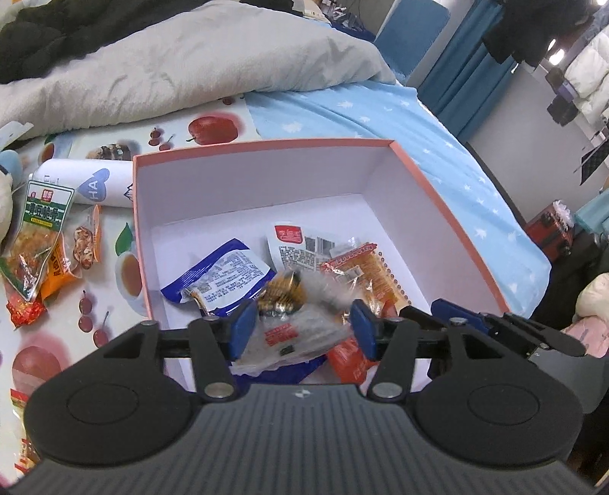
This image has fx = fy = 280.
Taking 40 cm as the threshold, is the white roll at (88, 187) beyond it from the camera? Yes or no?
=> No
Which one is more in the foreground, the pink box at (418, 209) or the blue-white pack at (219, 276)? Use a full sentence.
=> Of the pink box at (418, 209) and the blue-white pack at (219, 276), nearest the camera position is the blue-white pack.
Which one is closer to the lens, the fruit-print cloth at (95, 324) or the grey duvet at (171, 72), in this image? Use a full sentence.
=> Looking at the fruit-print cloth at (95, 324) and the grey duvet at (171, 72), what sits nearer the lens is the fruit-print cloth.
